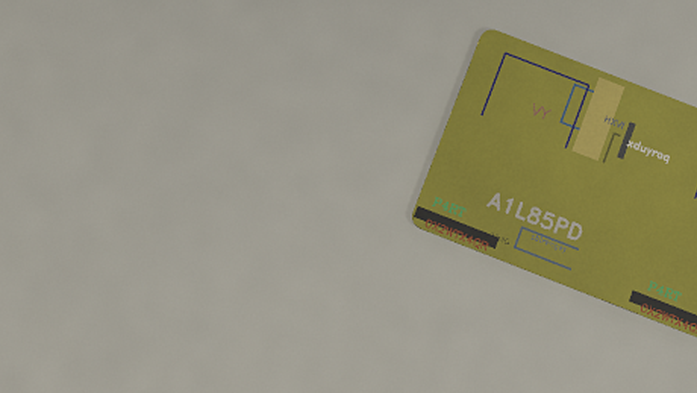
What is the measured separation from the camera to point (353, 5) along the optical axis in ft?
0.868

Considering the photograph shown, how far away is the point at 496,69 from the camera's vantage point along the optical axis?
0.868 ft

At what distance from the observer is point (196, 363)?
0.812 ft

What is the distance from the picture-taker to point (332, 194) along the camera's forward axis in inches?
10.11

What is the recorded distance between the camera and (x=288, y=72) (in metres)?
0.261

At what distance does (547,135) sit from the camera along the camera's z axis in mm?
263

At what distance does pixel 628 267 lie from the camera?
260mm

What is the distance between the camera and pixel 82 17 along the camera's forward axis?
0.258m

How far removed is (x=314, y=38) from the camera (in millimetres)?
262
